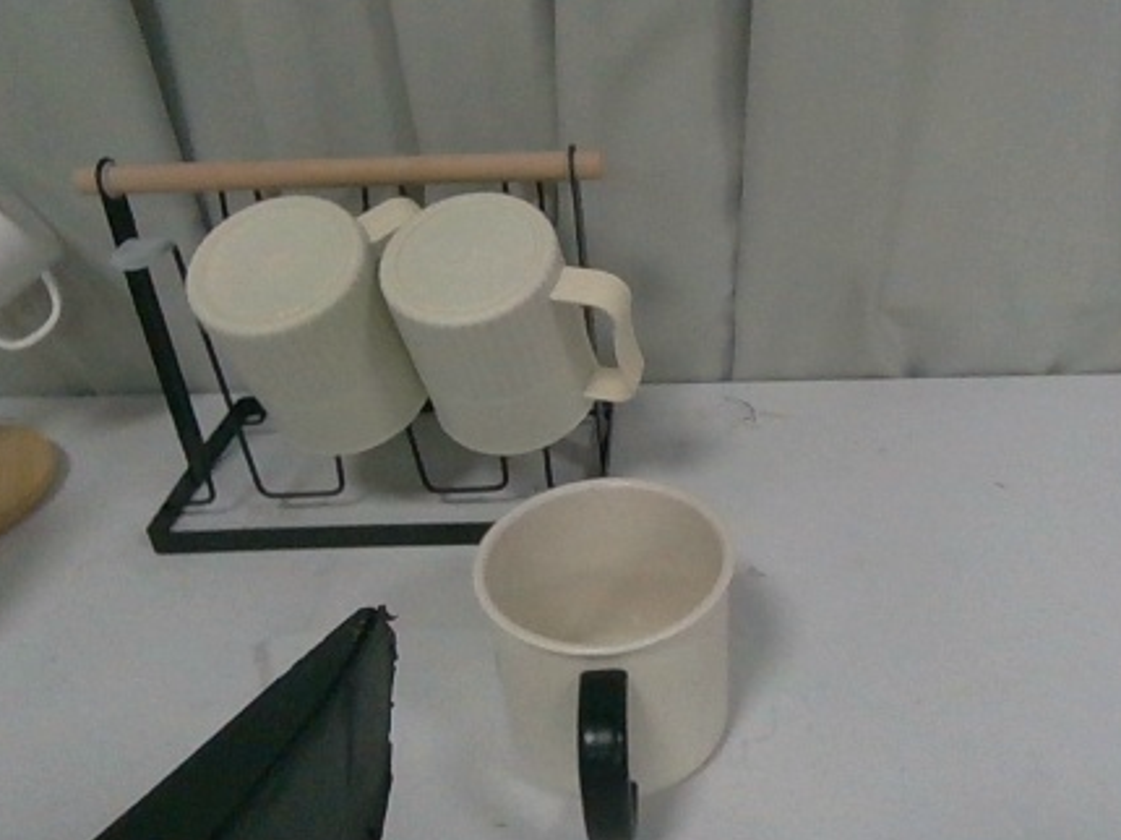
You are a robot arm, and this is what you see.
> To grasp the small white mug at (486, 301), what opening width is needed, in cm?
8.5
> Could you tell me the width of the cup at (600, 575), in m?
0.080
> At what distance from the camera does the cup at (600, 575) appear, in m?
0.432
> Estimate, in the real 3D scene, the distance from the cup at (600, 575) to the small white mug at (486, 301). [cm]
12.2
